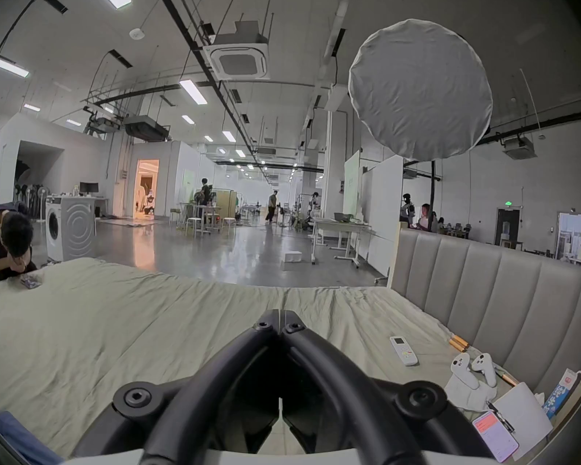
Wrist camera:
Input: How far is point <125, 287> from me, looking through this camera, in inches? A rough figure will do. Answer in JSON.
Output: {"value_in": 28}
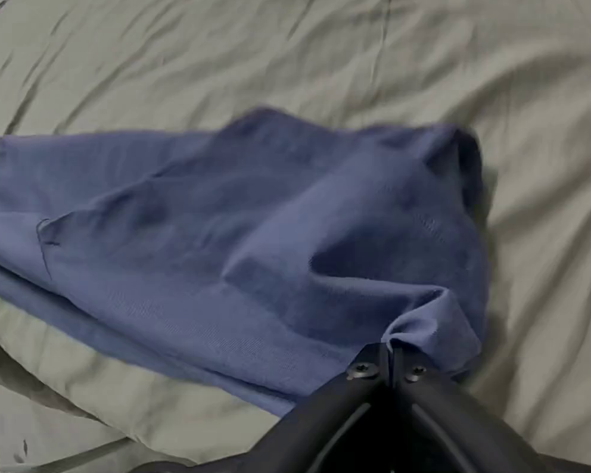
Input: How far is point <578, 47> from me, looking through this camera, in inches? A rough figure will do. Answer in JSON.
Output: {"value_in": 8}
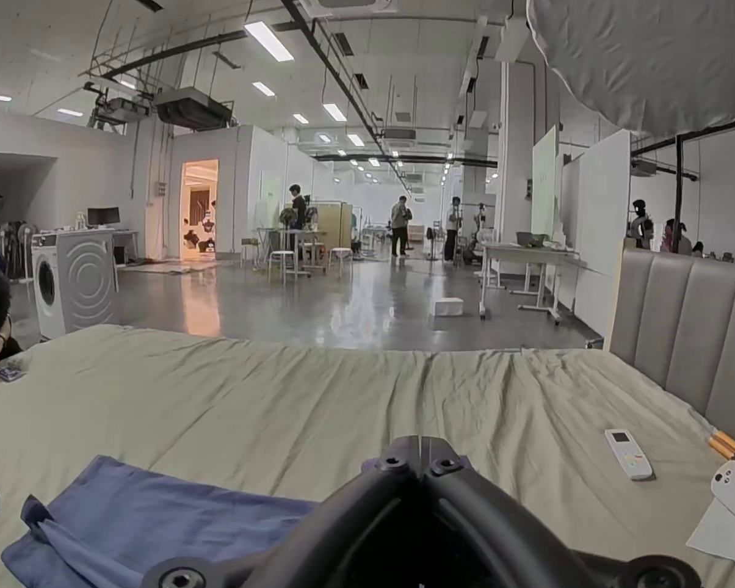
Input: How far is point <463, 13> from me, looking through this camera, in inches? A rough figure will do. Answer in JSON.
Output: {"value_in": 186}
